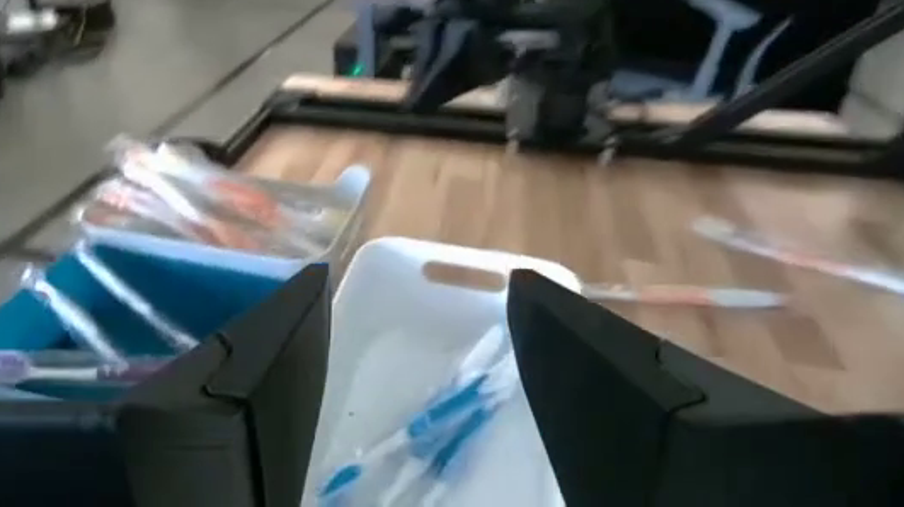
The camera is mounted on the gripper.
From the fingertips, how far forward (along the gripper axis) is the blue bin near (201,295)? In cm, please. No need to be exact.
about 24 cm

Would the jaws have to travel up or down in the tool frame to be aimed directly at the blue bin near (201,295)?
down

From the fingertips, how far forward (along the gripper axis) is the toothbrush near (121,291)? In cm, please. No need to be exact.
about 22 cm

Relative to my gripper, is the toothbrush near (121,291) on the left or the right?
left

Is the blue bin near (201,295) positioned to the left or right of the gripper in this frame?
left

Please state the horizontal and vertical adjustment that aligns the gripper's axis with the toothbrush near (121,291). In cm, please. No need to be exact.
18 cm to the left / 12 cm down

